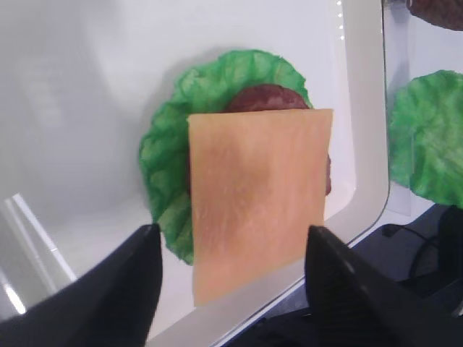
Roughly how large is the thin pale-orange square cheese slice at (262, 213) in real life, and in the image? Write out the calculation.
Physical size ≈ 8.1 cm
Opposite edges: (259, 111), (265, 274)
Apparent size = √((265 - 259)² + (274 - 111)²) = 163 px
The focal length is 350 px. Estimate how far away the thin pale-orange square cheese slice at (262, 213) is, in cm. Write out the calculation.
Depth = focal length · physical size / apparent size = 350 · 8.1 / 163 = 17.4 cm
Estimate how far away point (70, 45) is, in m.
0.16
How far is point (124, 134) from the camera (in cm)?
17.9
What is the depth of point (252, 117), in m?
0.15
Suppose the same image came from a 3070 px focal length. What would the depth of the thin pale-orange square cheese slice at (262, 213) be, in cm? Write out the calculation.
Depth = focal length · physical size / apparent size = 3070 · 8.1 / 163 = 152.6 cm
